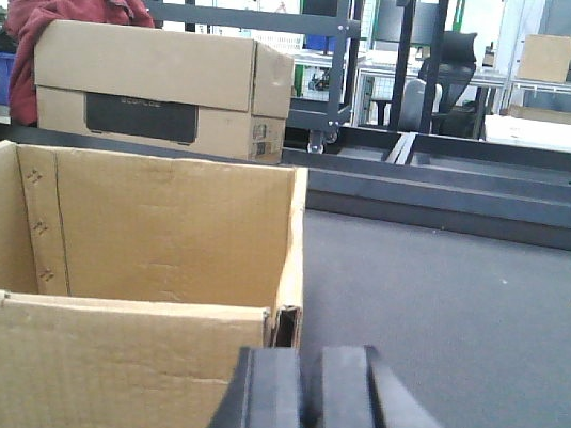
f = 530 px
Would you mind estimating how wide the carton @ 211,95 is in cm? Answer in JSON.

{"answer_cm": 21.2}

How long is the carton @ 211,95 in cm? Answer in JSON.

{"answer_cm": 51.2}

